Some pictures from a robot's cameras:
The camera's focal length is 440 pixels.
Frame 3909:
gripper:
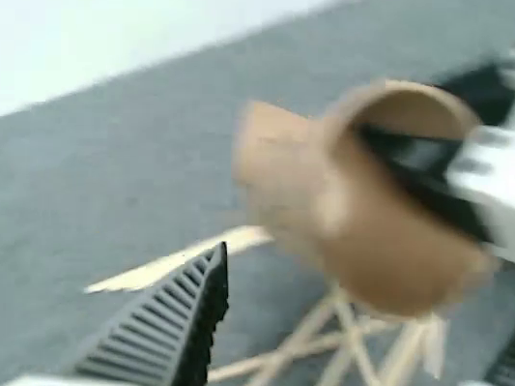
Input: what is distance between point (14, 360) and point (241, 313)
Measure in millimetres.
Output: 147 mm or so.
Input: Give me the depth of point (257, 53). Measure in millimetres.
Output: Close to 417 mm.
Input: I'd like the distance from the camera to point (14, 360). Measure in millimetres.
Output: That's 285 mm.
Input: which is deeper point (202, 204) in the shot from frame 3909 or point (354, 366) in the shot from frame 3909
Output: Point (202, 204) in the shot from frame 3909, I'd say.
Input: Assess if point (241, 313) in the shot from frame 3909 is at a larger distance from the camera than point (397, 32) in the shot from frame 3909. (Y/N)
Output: N
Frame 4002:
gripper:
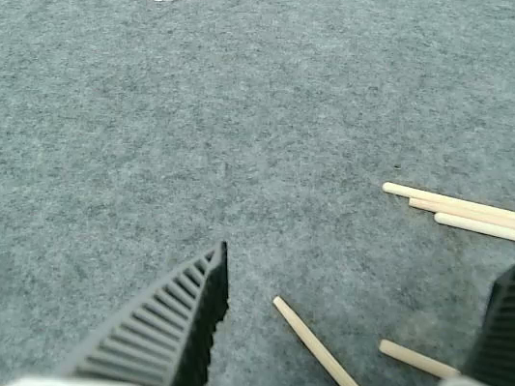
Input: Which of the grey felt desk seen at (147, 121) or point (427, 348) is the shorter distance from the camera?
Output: Closer: point (427, 348)
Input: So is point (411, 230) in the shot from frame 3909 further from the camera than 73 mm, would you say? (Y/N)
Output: Y
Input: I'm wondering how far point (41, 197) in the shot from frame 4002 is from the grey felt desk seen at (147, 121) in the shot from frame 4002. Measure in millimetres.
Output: Best guess: 65 mm.
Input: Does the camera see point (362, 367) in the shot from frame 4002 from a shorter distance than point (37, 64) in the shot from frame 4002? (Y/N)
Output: Y
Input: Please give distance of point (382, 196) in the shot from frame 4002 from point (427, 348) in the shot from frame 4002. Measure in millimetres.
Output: About 69 mm, straight-line.
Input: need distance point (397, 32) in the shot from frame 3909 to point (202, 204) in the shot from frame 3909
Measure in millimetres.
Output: It comes to 248 mm.
